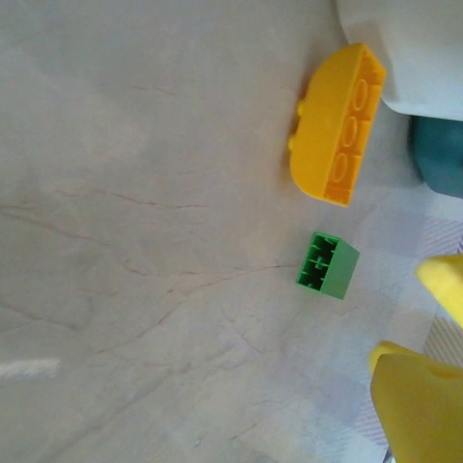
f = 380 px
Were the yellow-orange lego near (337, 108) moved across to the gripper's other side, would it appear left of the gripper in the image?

Yes.

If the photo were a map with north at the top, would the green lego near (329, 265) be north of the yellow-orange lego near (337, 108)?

No.

